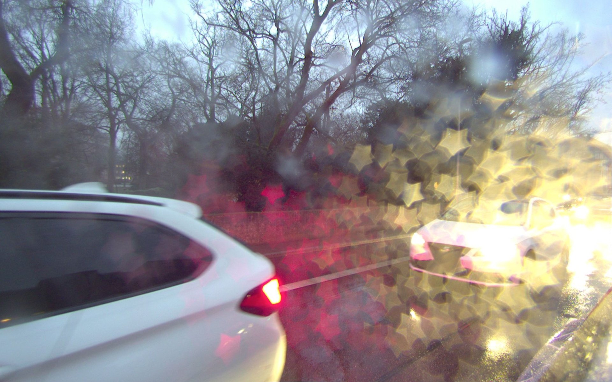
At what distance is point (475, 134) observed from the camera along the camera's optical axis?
68.6ft

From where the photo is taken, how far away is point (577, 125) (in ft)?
100

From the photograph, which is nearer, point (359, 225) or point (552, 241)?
point (552, 241)

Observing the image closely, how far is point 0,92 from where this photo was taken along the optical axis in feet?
27.6

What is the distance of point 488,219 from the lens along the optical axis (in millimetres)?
6655

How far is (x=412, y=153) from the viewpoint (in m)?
14.6

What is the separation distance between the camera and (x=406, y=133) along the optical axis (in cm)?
1486

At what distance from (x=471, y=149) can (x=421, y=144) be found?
15.7 feet

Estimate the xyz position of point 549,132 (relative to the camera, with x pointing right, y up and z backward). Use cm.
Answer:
(2131, 453, -2723)

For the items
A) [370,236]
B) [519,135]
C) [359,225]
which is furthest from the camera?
[519,135]

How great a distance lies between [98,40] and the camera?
1.45m

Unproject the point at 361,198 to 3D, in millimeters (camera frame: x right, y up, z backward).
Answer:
(2320, -411, -12337)

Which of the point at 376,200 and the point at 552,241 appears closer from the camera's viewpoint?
the point at 552,241

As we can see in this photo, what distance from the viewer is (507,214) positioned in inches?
281

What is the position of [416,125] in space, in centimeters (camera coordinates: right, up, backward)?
(563, 292, -1556)

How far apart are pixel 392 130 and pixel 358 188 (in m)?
4.09

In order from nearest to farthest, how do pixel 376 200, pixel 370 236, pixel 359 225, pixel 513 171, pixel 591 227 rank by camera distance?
pixel 370 236 < pixel 359 225 < pixel 376 200 < pixel 591 227 < pixel 513 171

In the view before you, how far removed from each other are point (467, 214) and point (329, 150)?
18529 millimetres

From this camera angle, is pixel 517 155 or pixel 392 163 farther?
pixel 517 155

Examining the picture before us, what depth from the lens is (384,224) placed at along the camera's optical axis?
11232 millimetres

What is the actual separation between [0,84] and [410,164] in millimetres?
14461

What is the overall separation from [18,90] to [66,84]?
1129cm

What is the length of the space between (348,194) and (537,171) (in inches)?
886
